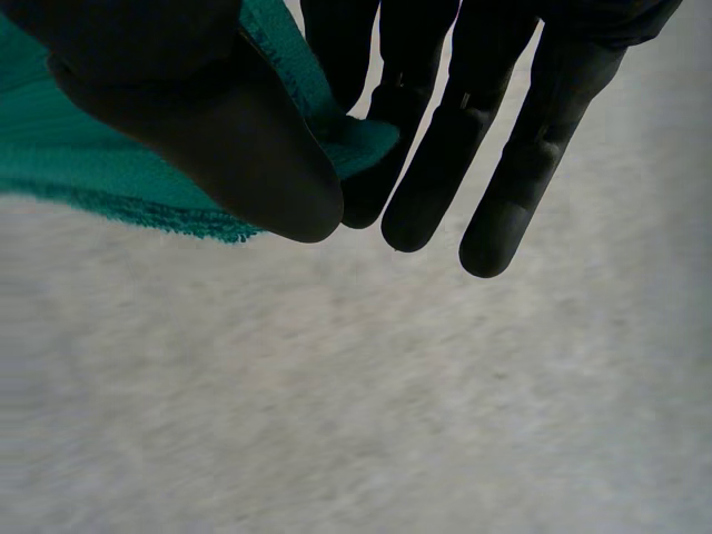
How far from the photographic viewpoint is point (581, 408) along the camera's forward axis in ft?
2.534

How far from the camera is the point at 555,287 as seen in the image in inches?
29.63

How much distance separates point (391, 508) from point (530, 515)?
27.0 cm

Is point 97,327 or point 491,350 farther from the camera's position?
point 491,350

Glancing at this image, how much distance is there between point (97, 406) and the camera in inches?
18.69

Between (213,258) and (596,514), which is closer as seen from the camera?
(213,258)

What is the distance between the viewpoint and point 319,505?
1.883 feet

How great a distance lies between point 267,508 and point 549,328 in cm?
52.3

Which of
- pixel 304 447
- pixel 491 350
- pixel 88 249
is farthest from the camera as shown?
pixel 491 350

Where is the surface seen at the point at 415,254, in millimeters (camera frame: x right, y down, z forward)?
(93, -13, 643)

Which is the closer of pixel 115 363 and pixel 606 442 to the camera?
pixel 115 363

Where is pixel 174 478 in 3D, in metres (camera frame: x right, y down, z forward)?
(-0.206, 0.250, 0.504)

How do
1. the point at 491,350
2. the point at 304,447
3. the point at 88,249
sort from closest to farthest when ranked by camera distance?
the point at 88,249, the point at 304,447, the point at 491,350

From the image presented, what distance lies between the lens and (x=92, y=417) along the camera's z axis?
473mm

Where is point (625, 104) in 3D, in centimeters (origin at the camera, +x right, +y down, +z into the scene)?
(52.5, -30.6, 83.2)

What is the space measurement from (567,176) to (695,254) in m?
0.398

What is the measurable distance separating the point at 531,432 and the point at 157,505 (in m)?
0.567

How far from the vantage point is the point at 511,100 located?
0.727m

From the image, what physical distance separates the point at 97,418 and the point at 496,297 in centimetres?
56.9

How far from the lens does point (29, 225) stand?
0.454 metres

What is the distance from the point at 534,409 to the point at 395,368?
28.0cm

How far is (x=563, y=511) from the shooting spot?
2.459 feet

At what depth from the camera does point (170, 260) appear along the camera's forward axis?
1.668 feet
